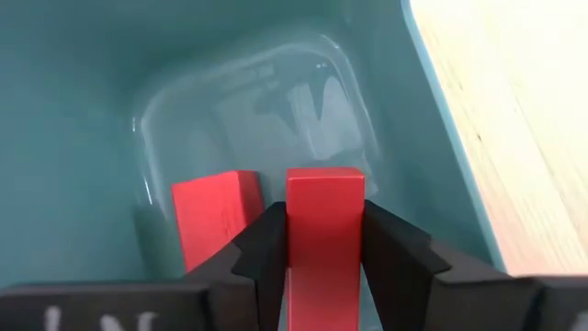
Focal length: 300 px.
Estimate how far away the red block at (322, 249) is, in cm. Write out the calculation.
Physical size: about 2.2 cm
Endpoints: (288, 249), (359, 249)
Size in the image = 359 - 288 = 71 px
Distance from the camera = focal length * physical size / size in the image = 300 * 2.2 / 71 = 9.3 cm
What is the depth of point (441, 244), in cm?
7.1
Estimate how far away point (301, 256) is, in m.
0.092
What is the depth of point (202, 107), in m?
0.153
